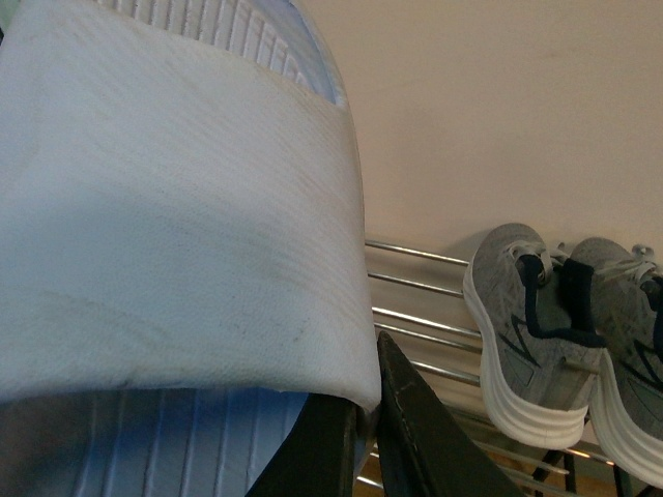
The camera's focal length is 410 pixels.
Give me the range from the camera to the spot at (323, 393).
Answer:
From the viewpoint of this photo, the spot at (323, 393) is 69 millimetres away.
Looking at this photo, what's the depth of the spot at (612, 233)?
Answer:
From the lens, the spot at (612, 233) is about 423 millimetres away.
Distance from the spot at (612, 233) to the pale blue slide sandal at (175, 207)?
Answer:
The pale blue slide sandal at (175, 207) and the spot at (612, 233) sit about 475 millimetres from each other.
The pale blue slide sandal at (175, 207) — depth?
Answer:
The camera sees the pale blue slide sandal at (175, 207) at a depth of 69 millimetres.
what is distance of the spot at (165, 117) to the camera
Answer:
The photo places the spot at (165, 117) at a depth of 75 millimetres.
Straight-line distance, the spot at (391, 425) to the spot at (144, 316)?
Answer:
The direct distance between the spot at (391, 425) and the spot at (144, 316) works out to 46 millimetres.
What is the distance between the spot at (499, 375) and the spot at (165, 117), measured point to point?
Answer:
A string stretched from the spot at (499, 375) to the spot at (165, 117) would measure 314 millimetres.
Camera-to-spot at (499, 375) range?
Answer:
The camera sees the spot at (499, 375) at a depth of 317 millimetres.
